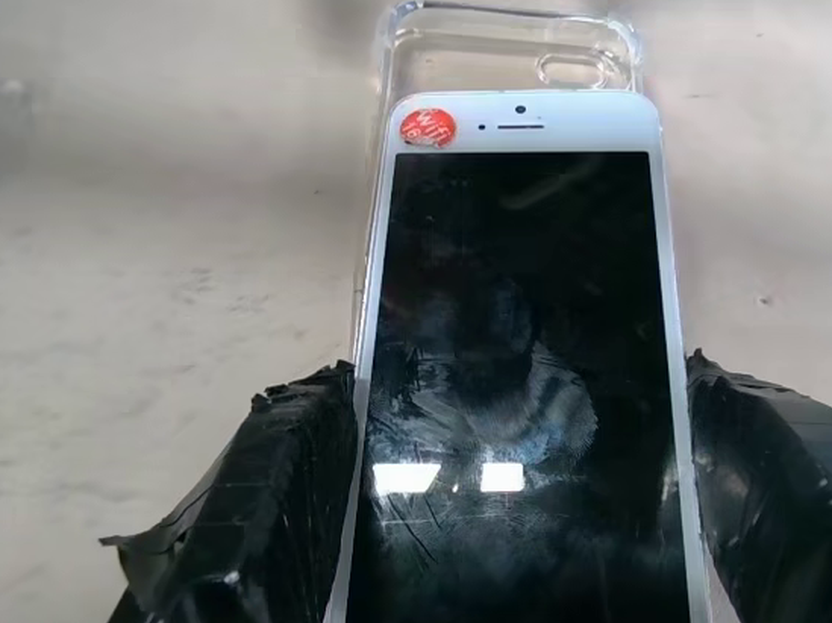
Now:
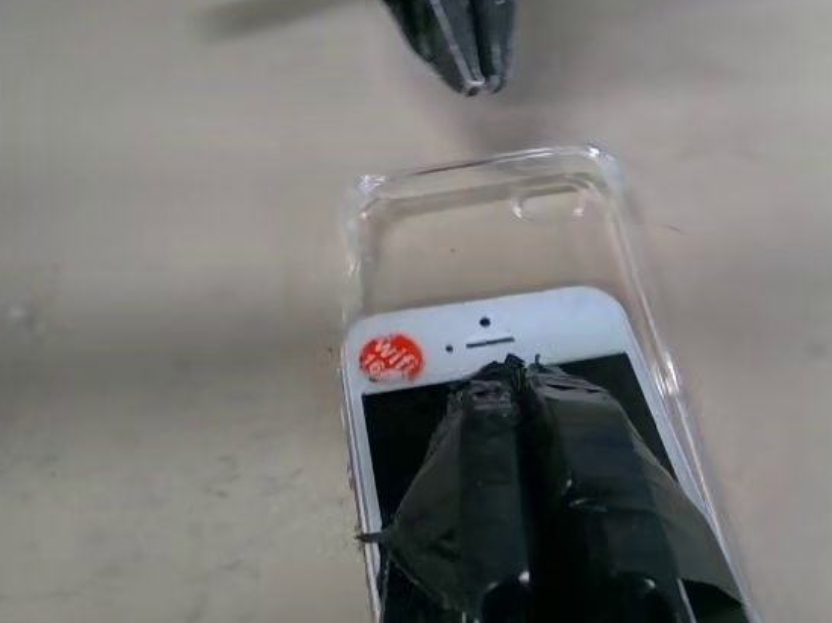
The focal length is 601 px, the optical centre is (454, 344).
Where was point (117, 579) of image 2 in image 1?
[75, 348]
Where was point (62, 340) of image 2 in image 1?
[57, 125]
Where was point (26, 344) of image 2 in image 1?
[19, 120]
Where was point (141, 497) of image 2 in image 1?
[110, 283]
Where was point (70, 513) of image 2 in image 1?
[40, 282]
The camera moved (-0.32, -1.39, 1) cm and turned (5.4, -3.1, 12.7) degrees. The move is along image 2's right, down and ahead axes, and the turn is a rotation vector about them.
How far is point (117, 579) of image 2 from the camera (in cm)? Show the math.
Same point in image 1: (75, 348)
Lens distortion: small
Without the rotation = (75, 348) rotated by (-5.4, 3.1, -12.7) degrees = (131, 482)
Parallax in y = 482 - 579 = -97 px
Pixels from centre = 482 - 344 = 138 px
Depth = (focal length * move down - pixels from centre * move ahead) / parallax = (601 * (-1.39) - 138 * 1) / (-97) = (-835.39 - 138) / (-97) = -973.39 / (-97) = 10.0 cm
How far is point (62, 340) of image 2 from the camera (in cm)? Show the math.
Same point in image 1: (57, 125)
Lens distortion: small
Without the rotation = (57, 125) rotated by (-5.4, 3.1, -12.7) degrees = (80, 276)
Parallax in y = 276 - 340 = -64 px
Pixels from centre = 276 - 344 = -68 px
Depth = (focal length * move down - pixels from centre * move ahead) / parallax = (601 * (-1.39) - (-68) * 1) / (-64) = (-835.39 - (-68)) / (-64) = -767.39 / (-64) = 12.0 cm
